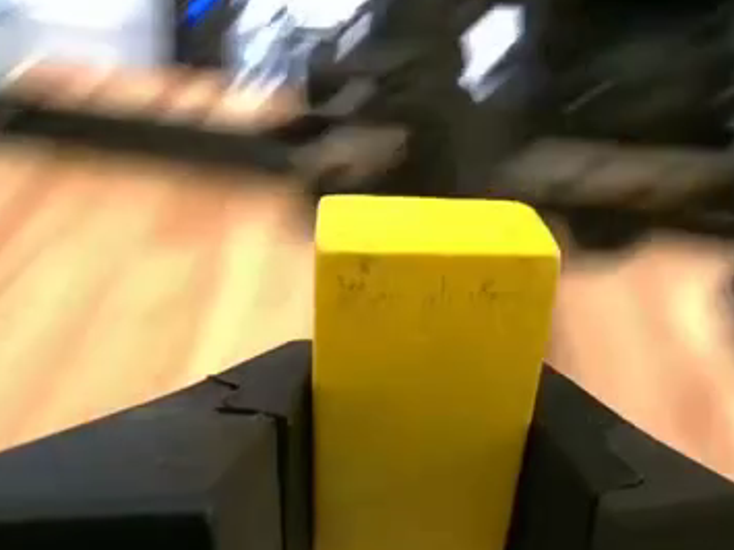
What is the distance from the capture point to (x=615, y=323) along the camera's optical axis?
0.485 m

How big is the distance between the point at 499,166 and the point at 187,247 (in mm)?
356

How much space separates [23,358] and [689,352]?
16.90 inches

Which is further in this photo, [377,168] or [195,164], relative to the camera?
[195,164]

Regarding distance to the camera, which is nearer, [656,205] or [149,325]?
[656,205]

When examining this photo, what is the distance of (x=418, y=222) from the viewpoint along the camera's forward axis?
77 millimetres

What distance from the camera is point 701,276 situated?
0.546 meters

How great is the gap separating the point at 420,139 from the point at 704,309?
42.2 cm

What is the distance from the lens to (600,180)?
0.592 ft

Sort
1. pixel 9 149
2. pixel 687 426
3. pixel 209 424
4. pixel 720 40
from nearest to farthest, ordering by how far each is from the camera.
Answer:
pixel 209 424 → pixel 720 40 → pixel 687 426 → pixel 9 149

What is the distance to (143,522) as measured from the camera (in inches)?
1.34

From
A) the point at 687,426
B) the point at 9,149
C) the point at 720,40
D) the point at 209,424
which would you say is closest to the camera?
the point at 209,424

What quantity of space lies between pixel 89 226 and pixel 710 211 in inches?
16.73

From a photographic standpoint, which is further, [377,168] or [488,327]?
[377,168]

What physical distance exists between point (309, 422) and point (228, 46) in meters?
2.220

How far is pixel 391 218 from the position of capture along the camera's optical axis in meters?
0.077

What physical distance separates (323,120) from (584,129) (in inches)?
2.72

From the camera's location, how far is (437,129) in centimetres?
16.7

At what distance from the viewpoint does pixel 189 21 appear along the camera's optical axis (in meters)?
2.287

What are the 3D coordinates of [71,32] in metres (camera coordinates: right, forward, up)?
(-1.343, 2.922, 1.103)

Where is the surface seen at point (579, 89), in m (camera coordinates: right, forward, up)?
(0.056, 0.178, 0.049)

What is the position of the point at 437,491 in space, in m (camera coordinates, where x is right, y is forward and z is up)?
(0.008, 0.080, -0.025)

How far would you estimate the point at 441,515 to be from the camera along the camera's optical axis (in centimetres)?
8.1
